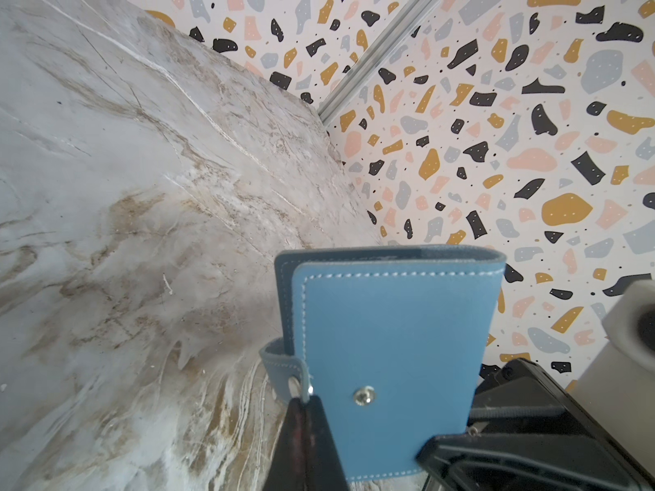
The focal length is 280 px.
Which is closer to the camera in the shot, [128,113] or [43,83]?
[43,83]

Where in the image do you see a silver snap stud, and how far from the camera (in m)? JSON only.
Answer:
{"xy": [364, 396], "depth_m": 0.104}

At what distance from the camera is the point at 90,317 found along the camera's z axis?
177 millimetres

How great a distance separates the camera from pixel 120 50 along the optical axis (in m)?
0.317

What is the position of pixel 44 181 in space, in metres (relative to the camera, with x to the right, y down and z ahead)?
(-0.217, -0.046, 0.196)

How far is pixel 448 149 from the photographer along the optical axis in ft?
2.076

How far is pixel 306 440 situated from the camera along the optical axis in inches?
2.82

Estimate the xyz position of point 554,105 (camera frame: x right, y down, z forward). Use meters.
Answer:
(0.400, -0.231, 0.543)

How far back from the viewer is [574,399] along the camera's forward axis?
16.6cm

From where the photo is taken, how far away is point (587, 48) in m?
0.520

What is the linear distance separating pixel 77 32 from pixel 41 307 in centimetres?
29.0

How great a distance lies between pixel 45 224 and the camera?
0.600 feet

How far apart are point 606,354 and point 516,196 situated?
50.0cm

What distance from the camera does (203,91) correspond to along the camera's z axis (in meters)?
0.400

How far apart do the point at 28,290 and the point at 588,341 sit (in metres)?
0.766

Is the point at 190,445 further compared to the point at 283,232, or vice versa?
the point at 283,232

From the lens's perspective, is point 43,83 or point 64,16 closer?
point 43,83

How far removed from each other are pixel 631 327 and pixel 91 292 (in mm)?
309
